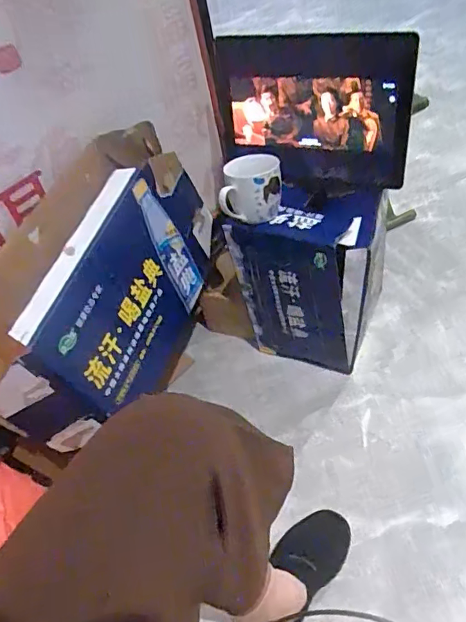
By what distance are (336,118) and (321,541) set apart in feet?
2.13

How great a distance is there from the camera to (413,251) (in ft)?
3.91

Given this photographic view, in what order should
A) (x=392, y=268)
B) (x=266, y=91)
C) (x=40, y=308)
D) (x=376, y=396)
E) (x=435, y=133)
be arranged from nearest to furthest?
(x=40, y=308)
(x=266, y=91)
(x=376, y=396)
(x=392, y=268)
(x=435, y=133)

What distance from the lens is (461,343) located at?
0.96 metres

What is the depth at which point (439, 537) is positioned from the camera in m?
0.73

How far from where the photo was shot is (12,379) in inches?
24.72

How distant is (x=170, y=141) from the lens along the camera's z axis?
3.312 feet

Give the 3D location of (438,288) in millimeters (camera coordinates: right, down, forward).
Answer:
(451, -49, 1085)

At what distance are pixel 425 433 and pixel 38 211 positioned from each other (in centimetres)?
71.9

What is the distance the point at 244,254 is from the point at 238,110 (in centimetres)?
25.0

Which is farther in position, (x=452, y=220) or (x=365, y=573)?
(x=452, y=220)

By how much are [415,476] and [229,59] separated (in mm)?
753

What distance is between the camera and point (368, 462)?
83.0 centimetres

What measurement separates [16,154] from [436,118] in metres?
1.39

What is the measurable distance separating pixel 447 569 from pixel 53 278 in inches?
26.62

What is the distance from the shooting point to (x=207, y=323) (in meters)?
1.05

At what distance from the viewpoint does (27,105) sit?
708mm

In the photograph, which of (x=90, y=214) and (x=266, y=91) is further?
(x=266, y=91)

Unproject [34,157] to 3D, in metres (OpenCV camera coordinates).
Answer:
(-0.281, -0.217, 0.735)

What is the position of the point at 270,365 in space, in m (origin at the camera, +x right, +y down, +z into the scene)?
(0.075, 0.108, 0.986)

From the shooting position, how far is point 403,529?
0.74 metres

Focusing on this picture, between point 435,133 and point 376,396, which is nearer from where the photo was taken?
point 376,396

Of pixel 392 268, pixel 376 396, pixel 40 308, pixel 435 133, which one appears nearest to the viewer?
pixel 40 308
